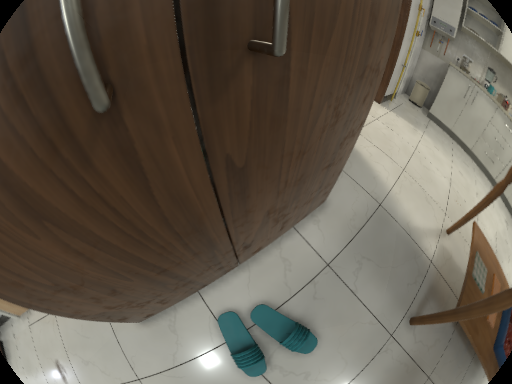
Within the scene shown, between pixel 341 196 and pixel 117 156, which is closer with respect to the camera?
pixel 117 156

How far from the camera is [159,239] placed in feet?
0.754

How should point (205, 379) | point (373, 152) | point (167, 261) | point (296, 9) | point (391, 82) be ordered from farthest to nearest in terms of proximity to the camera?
point (391, 82)
point (373, 152)
point (205, 379)
point (167, 261)
point (296, 9)

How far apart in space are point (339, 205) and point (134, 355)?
1057mm

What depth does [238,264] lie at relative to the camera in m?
0.590

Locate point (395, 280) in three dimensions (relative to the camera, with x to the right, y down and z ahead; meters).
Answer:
(0.581, 0.369, 0.536)

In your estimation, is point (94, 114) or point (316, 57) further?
point (316, 57)

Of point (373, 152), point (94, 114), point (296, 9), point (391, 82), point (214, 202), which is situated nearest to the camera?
point (94, 114)

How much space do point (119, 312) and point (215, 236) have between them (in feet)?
1.178

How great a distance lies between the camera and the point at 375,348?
0.385 m

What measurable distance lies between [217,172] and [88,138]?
0.491 ft

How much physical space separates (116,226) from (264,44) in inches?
9.17

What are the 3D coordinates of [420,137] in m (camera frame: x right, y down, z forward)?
(1.581, -0.524, 1.181)

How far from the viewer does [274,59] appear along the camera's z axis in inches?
5.78

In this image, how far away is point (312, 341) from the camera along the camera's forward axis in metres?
0.428

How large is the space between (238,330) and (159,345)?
0.302m

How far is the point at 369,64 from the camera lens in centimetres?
24.2

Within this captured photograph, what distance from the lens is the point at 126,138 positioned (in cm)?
11.6

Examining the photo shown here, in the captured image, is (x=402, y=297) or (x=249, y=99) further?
(x=402, y=297)

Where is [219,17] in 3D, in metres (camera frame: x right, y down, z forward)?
(-0.027, -0.131, 0.089)

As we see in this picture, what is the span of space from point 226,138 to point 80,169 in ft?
0.489

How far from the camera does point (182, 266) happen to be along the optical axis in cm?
33.5

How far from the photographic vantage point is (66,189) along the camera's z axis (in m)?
0.096
